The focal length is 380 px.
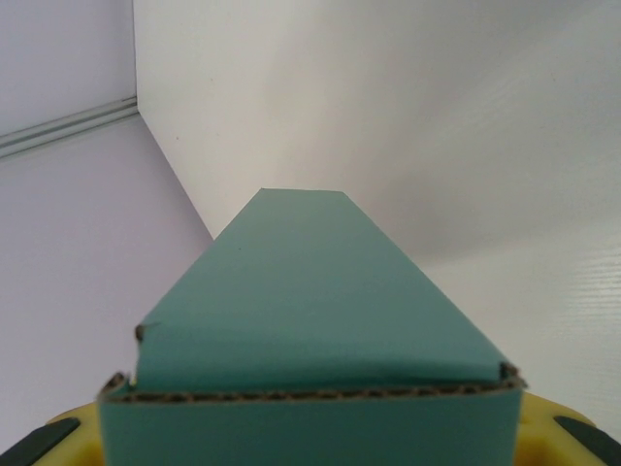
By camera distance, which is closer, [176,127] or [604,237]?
[604,237]

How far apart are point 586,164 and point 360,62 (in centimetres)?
15.3

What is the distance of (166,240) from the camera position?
798 mm

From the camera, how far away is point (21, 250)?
693 millimetres

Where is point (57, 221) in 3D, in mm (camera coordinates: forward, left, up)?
(729, 495, 21)

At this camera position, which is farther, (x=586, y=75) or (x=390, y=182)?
(x=390, y=182)

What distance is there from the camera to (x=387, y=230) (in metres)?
0.323

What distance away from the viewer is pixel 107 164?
795 millimetres

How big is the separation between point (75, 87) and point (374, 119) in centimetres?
66.8

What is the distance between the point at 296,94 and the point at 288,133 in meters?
0.048

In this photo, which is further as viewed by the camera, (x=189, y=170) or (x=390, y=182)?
(x=189, y=170)

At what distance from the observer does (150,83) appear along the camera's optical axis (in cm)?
66.5

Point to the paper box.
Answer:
(310, 320)

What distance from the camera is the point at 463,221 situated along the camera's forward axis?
0.832 feet

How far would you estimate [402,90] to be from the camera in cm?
24.4

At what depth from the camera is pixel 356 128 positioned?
0.964 feet

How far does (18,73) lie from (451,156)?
694mm

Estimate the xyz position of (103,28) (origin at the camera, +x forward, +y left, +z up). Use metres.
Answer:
(0.596, 0.332, 0.324)
